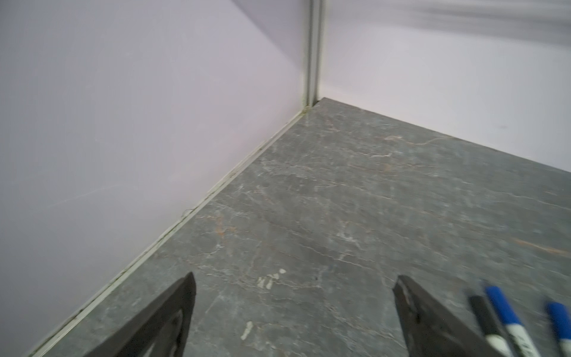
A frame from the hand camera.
Along the approach axis only, how far from the fingertips to the pen at <524, 345>?
A: 42 millimetres
B: 19 millimetres
C: 13 millimetres
D: 28 millimetres
A
hmm, the pen at <524, 345>... left of my hand or right?
A: right
B: left
A
For the gripper to line up with the pen at <524, 345>, what vertical move in the gripper frame is needed?
A: 140 millimetres down
B: 140 millimetres up
A
